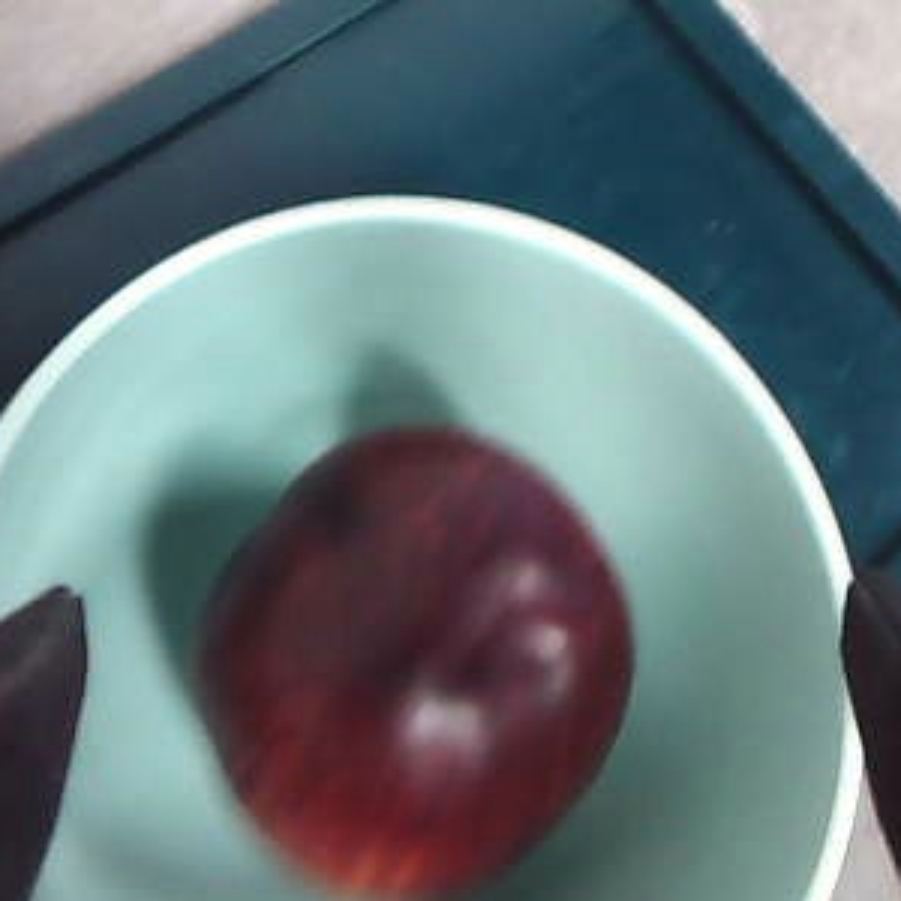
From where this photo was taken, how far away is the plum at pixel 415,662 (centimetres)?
approx. 17.4 cm

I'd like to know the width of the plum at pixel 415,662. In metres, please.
approx. 0.057 m

